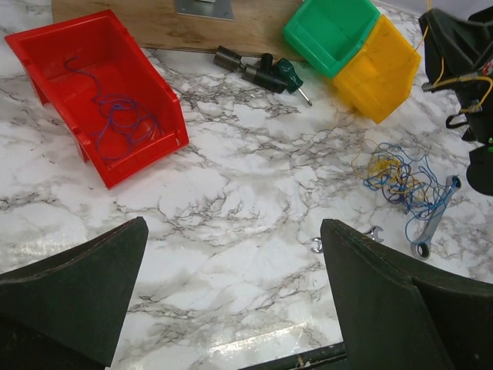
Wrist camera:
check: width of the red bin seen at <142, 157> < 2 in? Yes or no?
No
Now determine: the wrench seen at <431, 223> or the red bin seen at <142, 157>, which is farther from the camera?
The wrench
